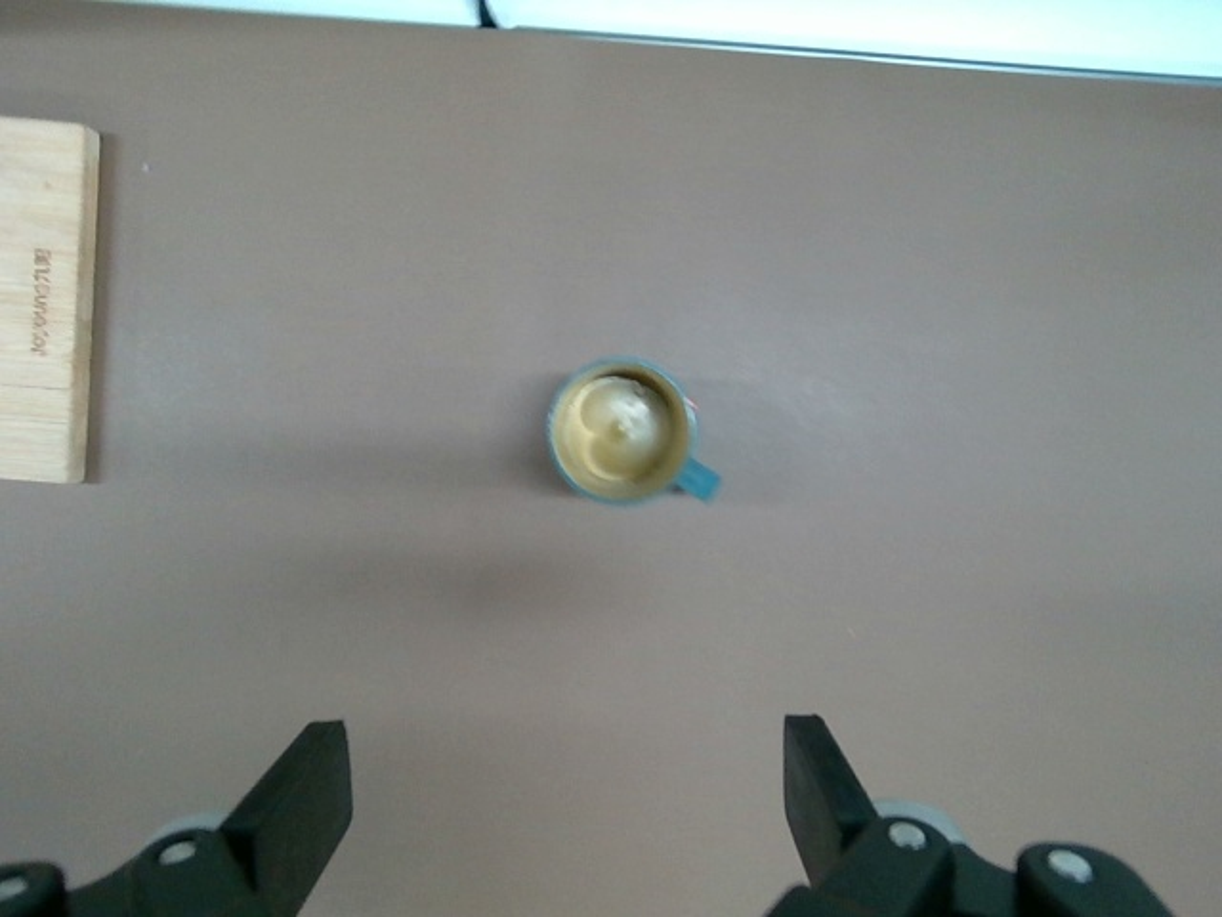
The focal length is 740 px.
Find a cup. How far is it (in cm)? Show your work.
Location: (621, 419)
Edges: (548, 434), (695, 427)
Size in pixels = sqrt((695 - 548)**2 + (434 - 427)**2) = 147 px
Real size ~ 9.5 cm
Distance = focal length * real size / size in pixels = 740 * 9.5 / 147 = 47.8 cm
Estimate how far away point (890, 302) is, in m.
0.502
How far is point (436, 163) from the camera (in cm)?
49.8
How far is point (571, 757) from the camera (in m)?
0.518
